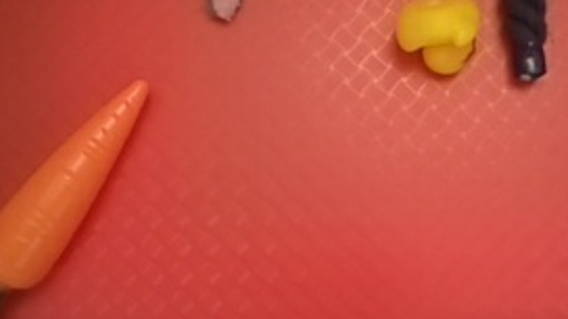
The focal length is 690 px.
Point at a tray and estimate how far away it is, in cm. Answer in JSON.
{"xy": [379, 288], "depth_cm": 28.1}
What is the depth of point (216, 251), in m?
0.28
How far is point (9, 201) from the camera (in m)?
0.28
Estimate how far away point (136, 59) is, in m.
0.28
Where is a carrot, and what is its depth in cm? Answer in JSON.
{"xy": [63, 207], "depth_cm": 26.1}
